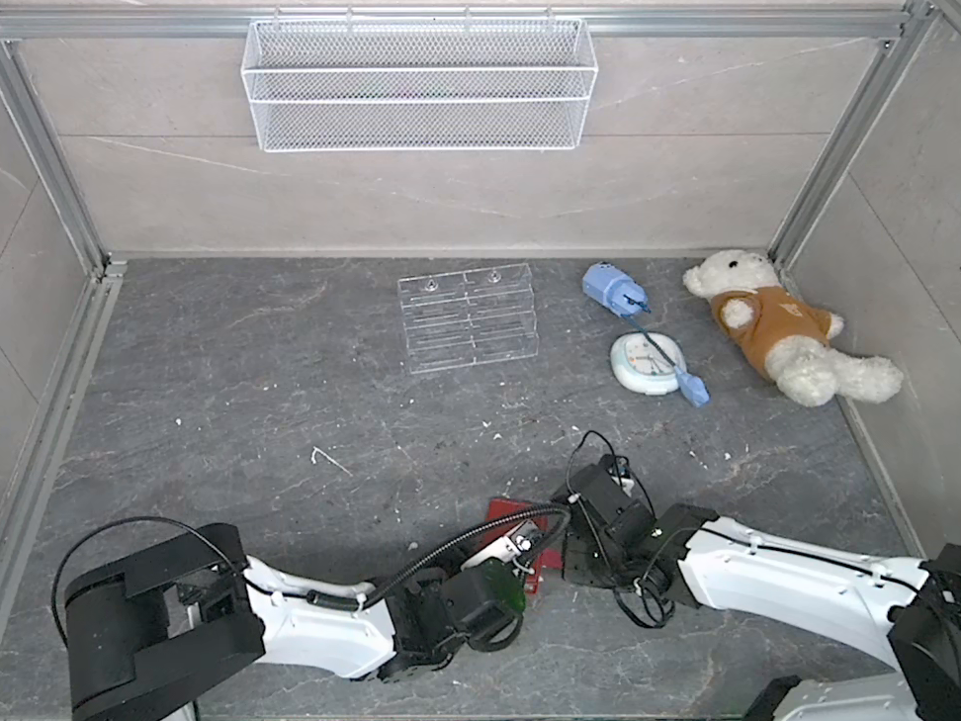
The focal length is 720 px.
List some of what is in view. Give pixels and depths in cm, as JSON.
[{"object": "blue plastic bottle", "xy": [617, 290], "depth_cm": 110.5}, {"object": "small blue brush", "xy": [692, 386], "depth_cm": 100.8}, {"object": "white wire mesh basket", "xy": [308, 97], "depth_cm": 95.6}, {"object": "clear acrylic organizer", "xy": [478, 315], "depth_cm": 110.1}, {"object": "white teddy bear brown shirt", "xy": [794, 343], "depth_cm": 100.9}]
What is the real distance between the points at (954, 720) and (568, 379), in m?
0.657
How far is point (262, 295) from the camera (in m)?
1.187
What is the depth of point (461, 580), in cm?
65.7
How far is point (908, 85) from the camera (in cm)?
98.8
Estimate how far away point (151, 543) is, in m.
0.920
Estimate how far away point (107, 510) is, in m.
0.943
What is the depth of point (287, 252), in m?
1.257
